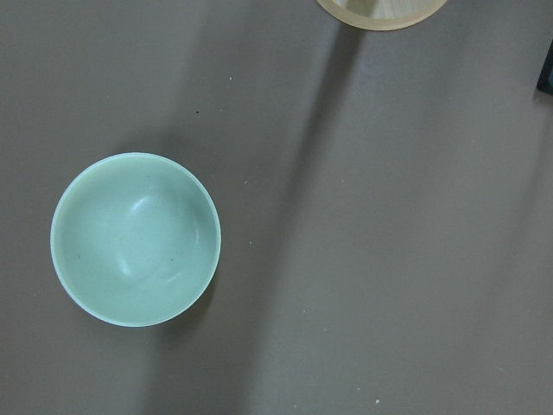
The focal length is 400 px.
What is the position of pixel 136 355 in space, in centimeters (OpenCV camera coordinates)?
(-12.9, 13.6, 36.4)

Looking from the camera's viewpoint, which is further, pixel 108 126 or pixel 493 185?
pixel 108 126

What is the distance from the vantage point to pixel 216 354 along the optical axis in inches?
14.16

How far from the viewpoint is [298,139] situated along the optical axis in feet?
1.20

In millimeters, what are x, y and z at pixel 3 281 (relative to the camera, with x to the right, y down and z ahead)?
(-258, 71, 374)

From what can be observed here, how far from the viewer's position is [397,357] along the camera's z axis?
0.35 meters

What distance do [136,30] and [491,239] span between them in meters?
0.38

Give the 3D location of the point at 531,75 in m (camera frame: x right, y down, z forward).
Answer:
(0.227, -0.116, 0.355)

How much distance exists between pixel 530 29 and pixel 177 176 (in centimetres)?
33.8

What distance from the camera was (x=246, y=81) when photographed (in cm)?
36.9

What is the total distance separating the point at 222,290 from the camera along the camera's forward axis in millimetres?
363

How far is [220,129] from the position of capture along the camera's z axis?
14.53 inches

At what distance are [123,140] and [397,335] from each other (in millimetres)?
306

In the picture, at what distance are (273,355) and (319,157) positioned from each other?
0.598 ft

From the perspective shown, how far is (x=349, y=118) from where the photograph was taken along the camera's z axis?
362 millimetres

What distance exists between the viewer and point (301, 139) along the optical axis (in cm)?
36.4

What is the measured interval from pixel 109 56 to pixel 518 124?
0.38 m

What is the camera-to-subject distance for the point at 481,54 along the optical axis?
1.175 ft

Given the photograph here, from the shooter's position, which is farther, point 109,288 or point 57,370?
point 57,370

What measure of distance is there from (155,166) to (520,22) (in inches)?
13.62
